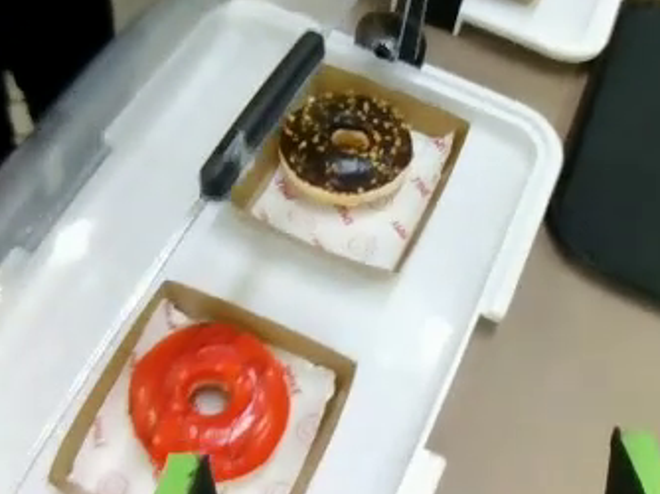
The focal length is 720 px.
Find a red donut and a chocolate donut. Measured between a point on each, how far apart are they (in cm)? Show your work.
Red donut: at (206, 356), depth ≈ 39.4 cm
Chocolate donut: at (346, 149), depth ≈ 49.3 cm
Offset across the image ≈ 15.1 cm
Depth offset = 49.3 - 39.4 = 9.9 cm
Straight-line distance = √(offset across the image² + depth offset²) = √(15.1² + 9.9²) = 18.1 cm
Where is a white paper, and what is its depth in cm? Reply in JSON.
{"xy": [113, 471], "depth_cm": 38.7}
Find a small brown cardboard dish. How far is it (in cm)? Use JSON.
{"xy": [192, 303], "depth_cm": 42.5}
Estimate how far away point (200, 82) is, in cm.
32.5
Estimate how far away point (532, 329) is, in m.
0.470
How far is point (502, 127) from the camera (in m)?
0.534
